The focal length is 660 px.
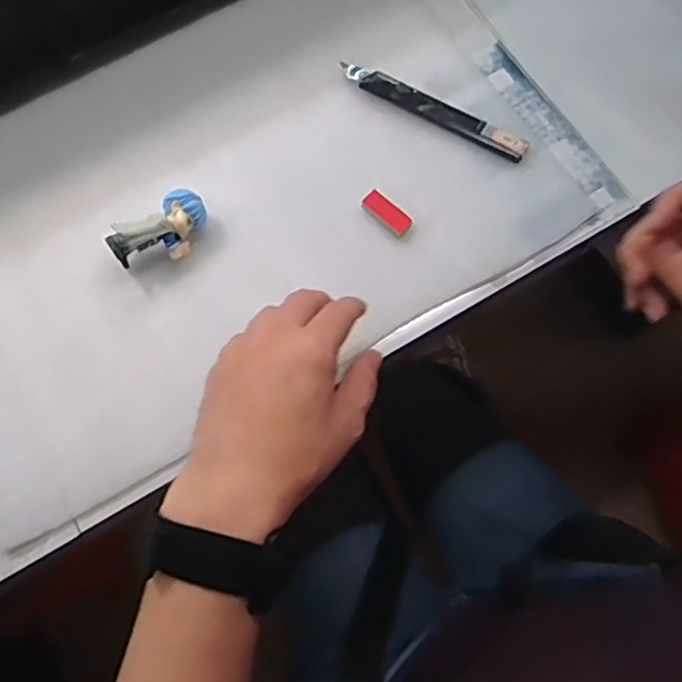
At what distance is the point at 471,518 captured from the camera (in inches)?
23.20

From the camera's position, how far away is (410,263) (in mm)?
422

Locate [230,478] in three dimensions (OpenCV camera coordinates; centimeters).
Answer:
(-4.6, 5.8, 27.8)

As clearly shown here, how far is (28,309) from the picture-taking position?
1.374 feet

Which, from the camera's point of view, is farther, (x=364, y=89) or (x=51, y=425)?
(x=364, y=89)

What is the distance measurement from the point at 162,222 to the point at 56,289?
8.2 cm

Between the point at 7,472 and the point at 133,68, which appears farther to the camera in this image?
the point at 133,68

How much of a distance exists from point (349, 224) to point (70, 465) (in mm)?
226

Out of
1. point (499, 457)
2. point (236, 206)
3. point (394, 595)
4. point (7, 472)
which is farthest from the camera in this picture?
point (499, 457)

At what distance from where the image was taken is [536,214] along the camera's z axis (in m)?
0.431

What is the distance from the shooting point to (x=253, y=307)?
0.419m

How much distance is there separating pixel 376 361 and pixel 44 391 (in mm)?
210

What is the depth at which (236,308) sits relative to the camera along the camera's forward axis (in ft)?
1.371

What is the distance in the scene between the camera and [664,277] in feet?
1.198

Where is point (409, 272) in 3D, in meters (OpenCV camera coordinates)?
(0.043, -0.043, 0.420)

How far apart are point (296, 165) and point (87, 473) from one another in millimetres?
234

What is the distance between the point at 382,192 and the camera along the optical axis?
43.0cm

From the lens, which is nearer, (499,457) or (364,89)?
(364,89)

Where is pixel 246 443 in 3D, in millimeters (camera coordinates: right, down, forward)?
(-40, 44, 283)

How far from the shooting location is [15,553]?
37.5cm

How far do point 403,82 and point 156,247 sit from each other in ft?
0.660

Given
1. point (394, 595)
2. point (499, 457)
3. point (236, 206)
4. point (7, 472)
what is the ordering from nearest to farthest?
point (7, 472), point (236, 206), point (394, 595), point (499, 457)
